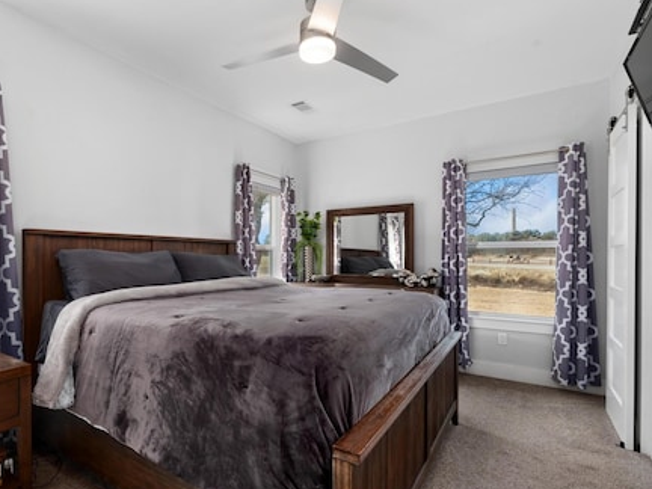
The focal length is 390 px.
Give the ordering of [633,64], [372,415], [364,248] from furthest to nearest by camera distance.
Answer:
[364,248], [633,64], [372,415]

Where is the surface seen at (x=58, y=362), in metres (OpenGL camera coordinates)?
(-1.28, -0.57, -1.66)

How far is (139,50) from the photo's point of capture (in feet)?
8.95

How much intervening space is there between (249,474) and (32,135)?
2415 mm

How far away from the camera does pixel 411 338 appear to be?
1884mm

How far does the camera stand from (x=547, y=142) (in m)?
3.95

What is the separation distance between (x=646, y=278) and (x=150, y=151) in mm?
3478

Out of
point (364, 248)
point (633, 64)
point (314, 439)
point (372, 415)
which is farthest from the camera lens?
point (364, 248)

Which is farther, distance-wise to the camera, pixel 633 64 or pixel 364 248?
pixel 364 248

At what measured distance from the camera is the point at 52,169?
2334 millimetres

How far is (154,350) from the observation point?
4.66ft

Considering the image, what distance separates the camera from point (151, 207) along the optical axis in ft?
10.1

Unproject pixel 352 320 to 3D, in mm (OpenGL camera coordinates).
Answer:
(86, -295, -1523)

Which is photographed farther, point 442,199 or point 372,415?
point 442,199

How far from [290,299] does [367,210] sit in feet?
8.63

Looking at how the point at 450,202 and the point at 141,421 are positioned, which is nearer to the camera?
the point at 141,421

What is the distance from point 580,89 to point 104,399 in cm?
438

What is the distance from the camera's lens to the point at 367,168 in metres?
4.79

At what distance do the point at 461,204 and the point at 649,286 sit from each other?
1777 mm

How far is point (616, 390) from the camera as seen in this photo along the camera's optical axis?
3.00m

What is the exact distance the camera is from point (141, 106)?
9.80ft

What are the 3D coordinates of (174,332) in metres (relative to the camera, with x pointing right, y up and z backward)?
(-0.59, -0.34, -1.42)

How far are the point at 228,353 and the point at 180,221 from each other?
2.38 m
